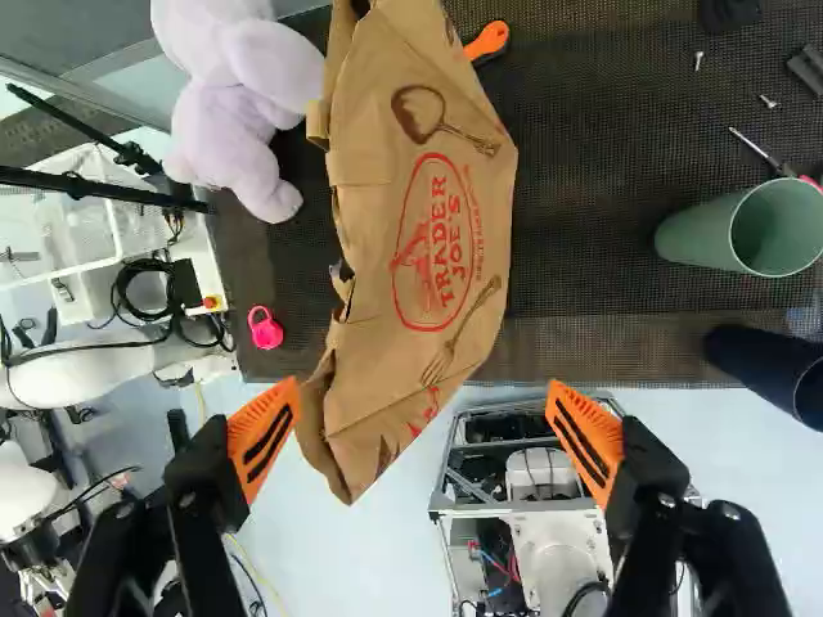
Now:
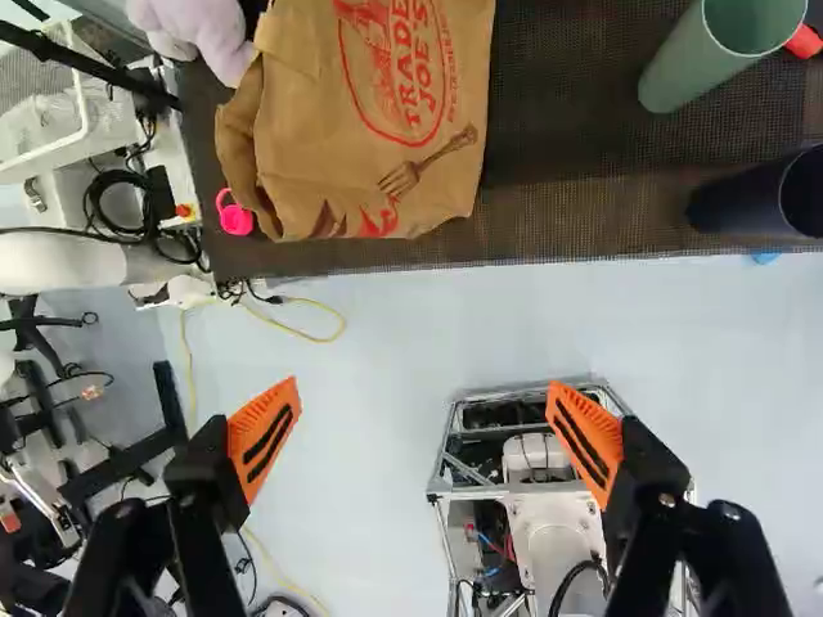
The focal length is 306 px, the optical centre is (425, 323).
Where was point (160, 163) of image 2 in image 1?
[186, 257]
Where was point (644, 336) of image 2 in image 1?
[656, 397]
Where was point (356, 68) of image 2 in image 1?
[402, 291]
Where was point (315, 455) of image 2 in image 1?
[327, 505]
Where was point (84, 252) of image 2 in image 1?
[116, 356]
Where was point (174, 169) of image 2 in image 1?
[200, 263]
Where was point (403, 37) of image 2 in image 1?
[439, 236]
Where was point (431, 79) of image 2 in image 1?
[462, 252]
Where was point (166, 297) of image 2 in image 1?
[191, 381]
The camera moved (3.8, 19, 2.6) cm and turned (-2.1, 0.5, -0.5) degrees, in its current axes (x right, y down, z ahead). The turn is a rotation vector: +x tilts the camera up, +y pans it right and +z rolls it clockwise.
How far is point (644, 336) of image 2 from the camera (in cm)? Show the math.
Same point in image 1: (656, 397)
Lens distortion: small
With the camera's turn undone = (656, 397) rotated by (2.1, -0.5, 0.5) degrees = (649, 387)
Disparity in y = 387 - 336 = 51 px
Pixels from centre = 387 - 323 = 64 px
Depth = (focal length * move down - pixels from centre * move ahead) / disparity = (306 * 19 - 64 * 2.6) / 51 = (5814 - 166.4) / 51 = 5647.6 / 51 = 110.7 cm
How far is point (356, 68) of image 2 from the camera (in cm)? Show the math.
Same point in image 1: (402, 291)
Lens distortion: small
With the camera's turn undone = (402, 291) rotated by (2.1, -0.5, 0.5) degrees = (400, 279)
Disparity in y = 279 - 68 = 211 px
Pixels from centre = 279 - 323 = -44 px
Depth = (focal length * move down - pixels from centre * move ahead) / disparity = (306 * 19 - (-44) * 2.6) / 211 = (5814 - (-114.4)) / 211 = 5928.4 / 211 = 28.1 cm
